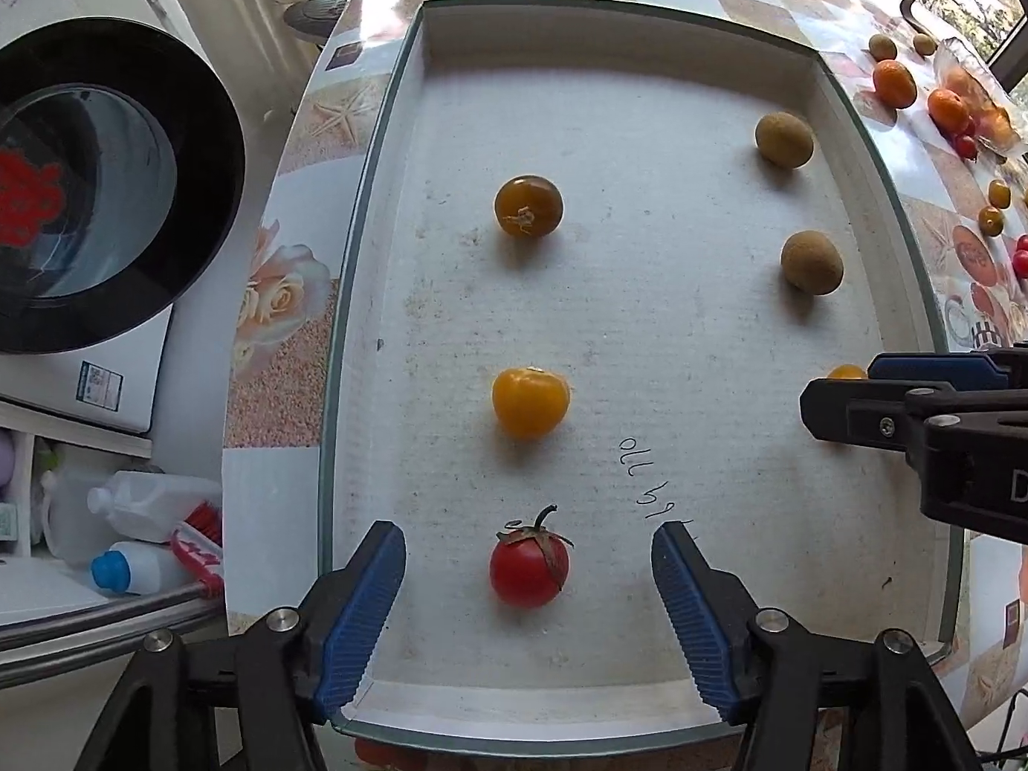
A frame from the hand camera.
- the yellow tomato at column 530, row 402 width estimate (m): 0.022
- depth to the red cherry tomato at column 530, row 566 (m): 0.118
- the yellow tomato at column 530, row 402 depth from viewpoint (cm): 12.7
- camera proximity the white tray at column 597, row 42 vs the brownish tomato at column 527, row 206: brownish tomato
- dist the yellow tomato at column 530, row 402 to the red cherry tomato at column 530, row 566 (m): 0.045
